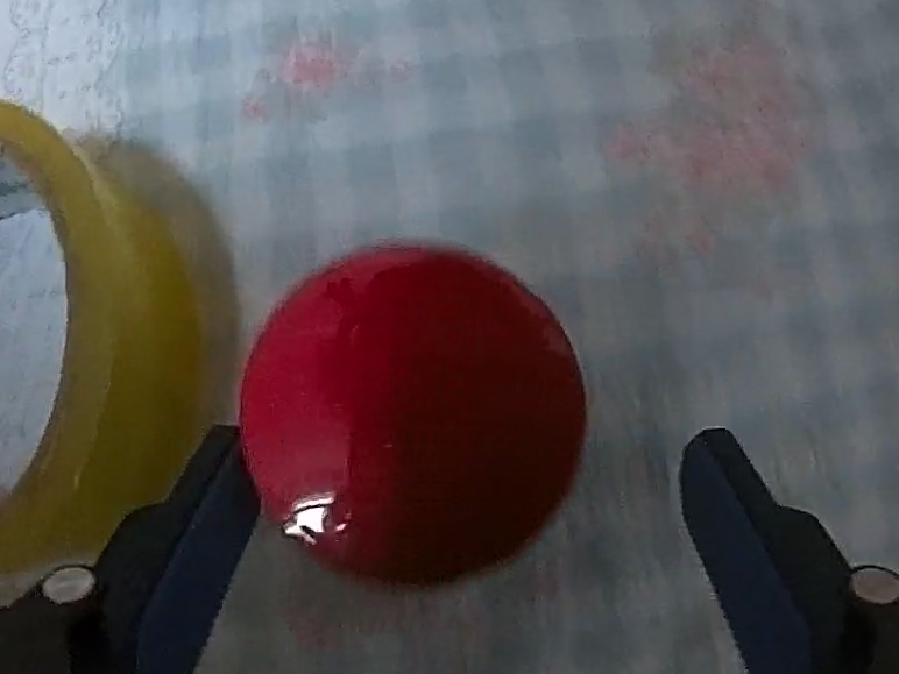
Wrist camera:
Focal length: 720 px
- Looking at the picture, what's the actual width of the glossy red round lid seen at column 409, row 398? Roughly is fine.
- I'd estimate 5 centimeters.
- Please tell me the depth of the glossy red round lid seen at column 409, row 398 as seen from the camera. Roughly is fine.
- Looks like 11 centimeters.
